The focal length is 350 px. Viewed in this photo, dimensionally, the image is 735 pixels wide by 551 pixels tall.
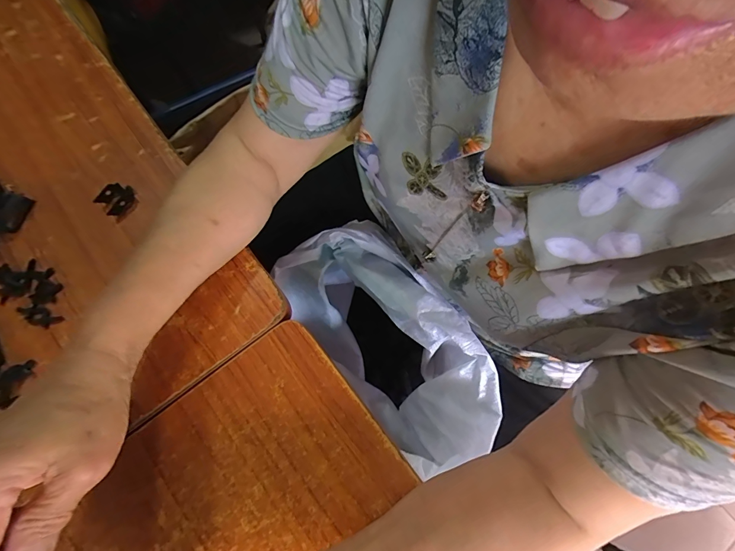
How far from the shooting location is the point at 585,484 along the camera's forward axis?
0.773 feet

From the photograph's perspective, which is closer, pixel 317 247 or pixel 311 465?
pixel 311 465

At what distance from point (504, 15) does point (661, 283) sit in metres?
0.143

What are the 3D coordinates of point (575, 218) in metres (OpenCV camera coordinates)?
(0.107, -0.029, 0.183)

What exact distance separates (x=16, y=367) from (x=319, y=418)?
0.865 ft

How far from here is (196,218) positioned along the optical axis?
28.9cm

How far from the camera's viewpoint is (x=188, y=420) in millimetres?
295

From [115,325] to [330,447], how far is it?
0.600 ft

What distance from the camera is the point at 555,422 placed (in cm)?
26.5

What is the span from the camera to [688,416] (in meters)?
0.171

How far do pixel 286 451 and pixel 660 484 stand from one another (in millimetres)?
247

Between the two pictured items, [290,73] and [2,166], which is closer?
[290,73]

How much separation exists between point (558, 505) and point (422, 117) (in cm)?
27.3

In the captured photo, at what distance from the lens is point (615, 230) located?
0.174 metres

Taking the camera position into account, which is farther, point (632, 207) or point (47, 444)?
point (47, 444)

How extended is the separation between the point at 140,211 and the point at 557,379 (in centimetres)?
47.5

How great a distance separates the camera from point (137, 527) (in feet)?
0.891

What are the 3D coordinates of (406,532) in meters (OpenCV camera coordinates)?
(0.026, 0.169, 0.234)

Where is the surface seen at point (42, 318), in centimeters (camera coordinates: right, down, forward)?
(-29.1, 3.8, 31.7)

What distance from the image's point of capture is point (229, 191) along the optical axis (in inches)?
11.84

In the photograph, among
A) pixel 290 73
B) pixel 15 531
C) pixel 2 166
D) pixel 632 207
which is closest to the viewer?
pixel 632 207

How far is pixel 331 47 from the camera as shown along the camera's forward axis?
23.3 cm

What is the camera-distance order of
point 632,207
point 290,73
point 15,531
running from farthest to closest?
1. point 290,73
2. point 15,531
3. point 632,207
